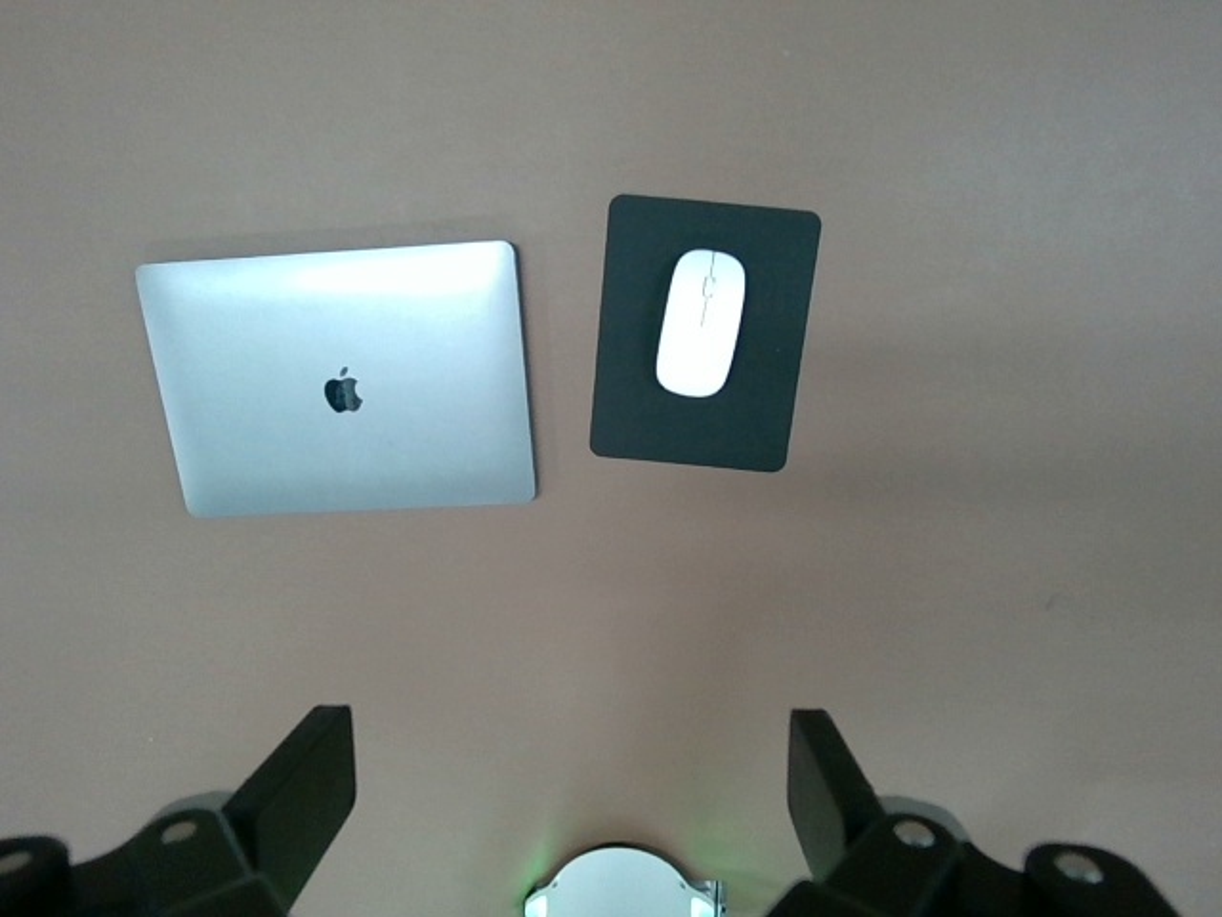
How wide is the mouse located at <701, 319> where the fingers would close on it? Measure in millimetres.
58
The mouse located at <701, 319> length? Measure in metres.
0.114
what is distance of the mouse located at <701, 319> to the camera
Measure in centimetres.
56.7
